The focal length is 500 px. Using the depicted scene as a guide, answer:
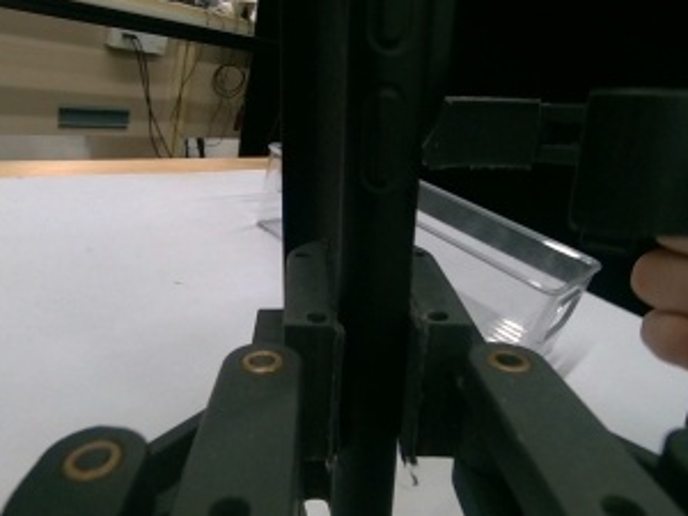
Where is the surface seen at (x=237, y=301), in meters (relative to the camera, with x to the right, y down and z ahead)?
(-0.071, 0.029, 0.325)

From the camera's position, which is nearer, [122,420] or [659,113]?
[659,113]

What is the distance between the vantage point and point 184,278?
33.2 centimetres

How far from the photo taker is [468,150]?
0.18 m

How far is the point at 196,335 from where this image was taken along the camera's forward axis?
11.03 inches

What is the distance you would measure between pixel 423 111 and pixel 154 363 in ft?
0.76

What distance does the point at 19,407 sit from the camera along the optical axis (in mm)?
203

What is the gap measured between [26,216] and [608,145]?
379mm

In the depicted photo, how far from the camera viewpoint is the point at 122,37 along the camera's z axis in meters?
1.36

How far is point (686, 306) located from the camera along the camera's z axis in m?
0.16

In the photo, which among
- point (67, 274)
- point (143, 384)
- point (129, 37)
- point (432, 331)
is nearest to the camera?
point (432, 331)

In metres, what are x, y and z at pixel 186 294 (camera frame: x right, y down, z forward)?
(-0.102, 0.024, 0.316)

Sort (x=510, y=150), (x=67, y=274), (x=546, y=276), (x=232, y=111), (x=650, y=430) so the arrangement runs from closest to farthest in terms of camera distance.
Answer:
(x=510, y=150) → (x=67, y=274) → (x=650, y=430) → (x=546, y=276) → (x=232, y=111)

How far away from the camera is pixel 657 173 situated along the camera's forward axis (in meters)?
0.09

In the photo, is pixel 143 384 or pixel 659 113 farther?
pixel 143 384

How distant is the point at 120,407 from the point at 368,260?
197 millimetres

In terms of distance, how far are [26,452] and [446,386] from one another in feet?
0.62

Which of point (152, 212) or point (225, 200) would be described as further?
point (225, 200)

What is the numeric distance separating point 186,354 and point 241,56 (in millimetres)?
1636

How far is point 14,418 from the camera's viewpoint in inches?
7.76

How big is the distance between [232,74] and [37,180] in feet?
4.67

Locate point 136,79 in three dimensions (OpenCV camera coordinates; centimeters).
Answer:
(-63.5, -54.7, 147.0)

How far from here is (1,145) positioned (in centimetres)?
129.1
